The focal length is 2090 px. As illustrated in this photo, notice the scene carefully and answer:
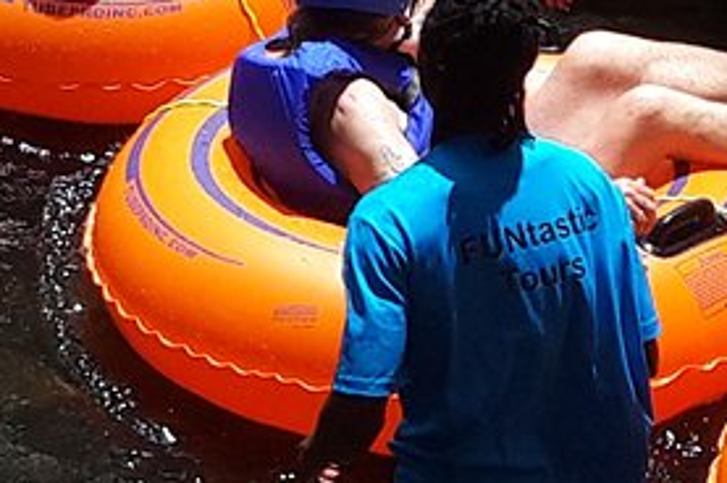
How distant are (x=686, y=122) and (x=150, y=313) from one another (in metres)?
1.44

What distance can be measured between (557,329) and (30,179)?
101 inches

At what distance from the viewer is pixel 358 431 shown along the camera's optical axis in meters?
3.79

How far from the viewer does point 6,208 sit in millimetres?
5978

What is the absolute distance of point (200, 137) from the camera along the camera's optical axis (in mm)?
5430

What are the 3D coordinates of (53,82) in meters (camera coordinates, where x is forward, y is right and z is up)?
(6.04, -0.88, 0.45)

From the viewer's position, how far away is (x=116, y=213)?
536cm

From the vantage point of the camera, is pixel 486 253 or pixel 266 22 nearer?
pixel 486 253

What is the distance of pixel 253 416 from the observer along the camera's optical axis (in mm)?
5090

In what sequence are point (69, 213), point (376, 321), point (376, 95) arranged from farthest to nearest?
point (69, 213) → point (376, 95) → point (376, 321)

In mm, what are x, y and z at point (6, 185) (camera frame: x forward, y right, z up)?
(6064, -1021, 162)

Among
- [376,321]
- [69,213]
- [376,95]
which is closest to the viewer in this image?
[376,321]

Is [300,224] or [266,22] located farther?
[266,22]

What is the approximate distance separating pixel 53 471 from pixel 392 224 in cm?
165

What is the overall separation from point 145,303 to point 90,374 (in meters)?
0.33

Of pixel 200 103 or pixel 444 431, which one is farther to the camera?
pixel 200 103

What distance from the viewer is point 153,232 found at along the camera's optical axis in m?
5.22

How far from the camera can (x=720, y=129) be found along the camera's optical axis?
534 cm

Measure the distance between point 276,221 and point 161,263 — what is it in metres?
0.30

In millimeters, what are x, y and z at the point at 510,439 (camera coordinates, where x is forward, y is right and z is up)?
(3990, 281, -379)

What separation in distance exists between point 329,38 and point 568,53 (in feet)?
2.53

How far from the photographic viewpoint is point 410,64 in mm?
5128

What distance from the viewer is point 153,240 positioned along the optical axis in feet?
17.1
